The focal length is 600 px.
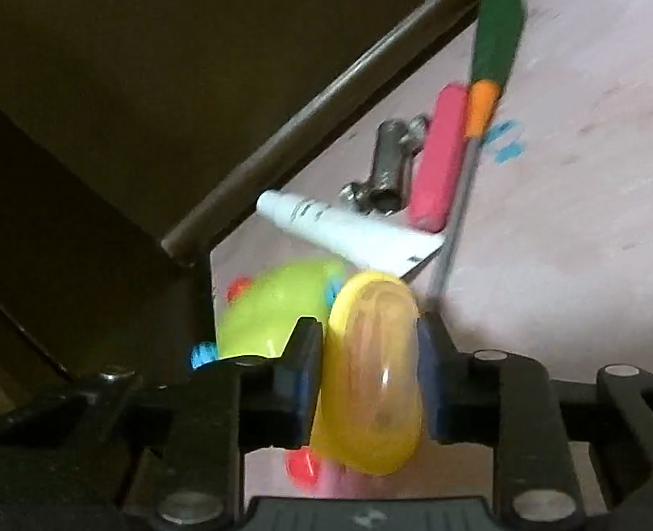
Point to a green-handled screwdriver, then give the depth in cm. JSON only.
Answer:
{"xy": [491, 67], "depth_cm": 26.9}

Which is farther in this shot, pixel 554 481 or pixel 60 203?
pixel 60 203

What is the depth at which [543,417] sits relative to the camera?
83 mm

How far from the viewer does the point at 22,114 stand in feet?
0.999

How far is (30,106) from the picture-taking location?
0.996 feet

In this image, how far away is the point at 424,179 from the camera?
9.94 inches

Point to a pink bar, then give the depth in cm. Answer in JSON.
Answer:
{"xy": [442, 156], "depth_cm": 25.3}

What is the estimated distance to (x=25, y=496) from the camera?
0.062 meters

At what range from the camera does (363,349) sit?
150 millimetres

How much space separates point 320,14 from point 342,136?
7.6 centimetres

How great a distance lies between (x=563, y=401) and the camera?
0.094 m

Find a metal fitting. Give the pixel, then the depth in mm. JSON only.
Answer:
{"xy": [386, 172], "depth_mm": 275}

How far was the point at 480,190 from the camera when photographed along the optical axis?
0.245m

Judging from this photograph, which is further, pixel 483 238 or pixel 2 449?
pixel 483 238

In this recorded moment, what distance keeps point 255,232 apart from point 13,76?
17.0 centimetres

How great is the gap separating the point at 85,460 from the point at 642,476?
0.072m

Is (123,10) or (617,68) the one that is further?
(123,10)

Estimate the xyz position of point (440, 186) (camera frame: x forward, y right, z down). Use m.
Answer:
(0.244, 0.047, -0.032)

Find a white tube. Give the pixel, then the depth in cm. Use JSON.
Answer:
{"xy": [350, 228], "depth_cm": 26.3}

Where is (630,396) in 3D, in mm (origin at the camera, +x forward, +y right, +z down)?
(84, 46, 22)

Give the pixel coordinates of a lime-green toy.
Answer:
(277, 301)

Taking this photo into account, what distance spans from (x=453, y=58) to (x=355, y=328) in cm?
22.4
